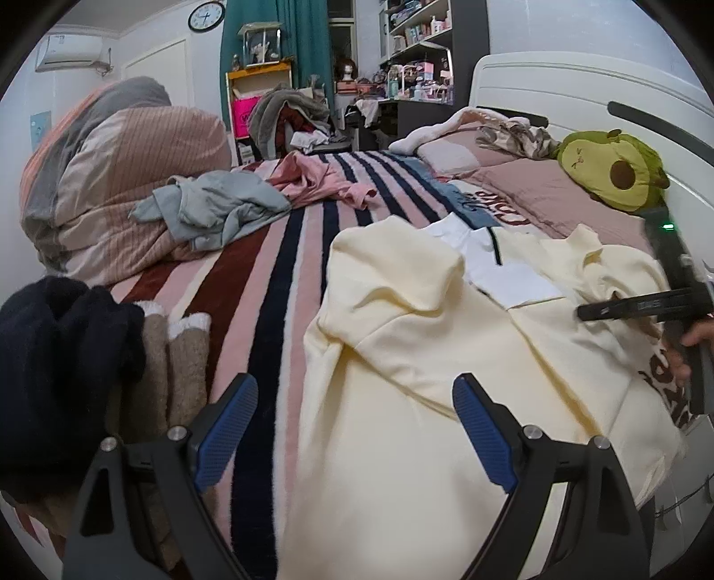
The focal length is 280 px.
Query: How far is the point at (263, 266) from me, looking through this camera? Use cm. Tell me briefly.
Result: Around 38.7 centimetres.
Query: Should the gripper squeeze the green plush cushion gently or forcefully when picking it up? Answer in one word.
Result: Gently
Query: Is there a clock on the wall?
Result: Yes, there is a round clock on the wall.
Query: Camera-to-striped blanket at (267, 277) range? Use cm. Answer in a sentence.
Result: The striped blanket at (267, 277) sits about 36.3 centimetres away.
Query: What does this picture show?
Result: A bedroom with a cream garment laid out on a striped bed, surrounded by other clothes, pillows and bedding, with gripper jaws in the foreground.
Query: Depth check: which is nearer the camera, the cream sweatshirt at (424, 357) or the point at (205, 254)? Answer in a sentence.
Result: I'd say the cream sweatshirt at (424, 357).
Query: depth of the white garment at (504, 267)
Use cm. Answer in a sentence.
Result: I'd say 35.5 centimetres.
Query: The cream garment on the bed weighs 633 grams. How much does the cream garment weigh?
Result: 633 grams
